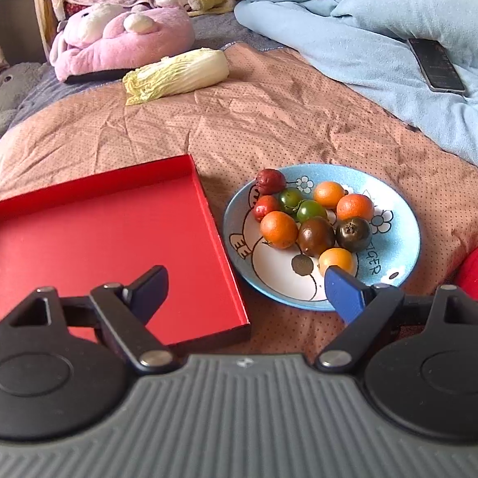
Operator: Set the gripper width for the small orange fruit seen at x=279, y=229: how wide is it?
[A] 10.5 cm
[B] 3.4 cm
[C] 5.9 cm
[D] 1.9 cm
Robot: [B]
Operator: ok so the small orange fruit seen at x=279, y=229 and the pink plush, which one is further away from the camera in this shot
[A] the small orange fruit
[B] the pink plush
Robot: [B]
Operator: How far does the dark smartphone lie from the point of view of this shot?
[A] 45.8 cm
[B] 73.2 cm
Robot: [A]
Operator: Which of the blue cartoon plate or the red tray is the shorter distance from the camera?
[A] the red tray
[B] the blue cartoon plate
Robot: [B]
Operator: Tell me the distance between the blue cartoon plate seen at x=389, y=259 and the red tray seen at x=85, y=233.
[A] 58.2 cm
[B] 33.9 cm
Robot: [B]
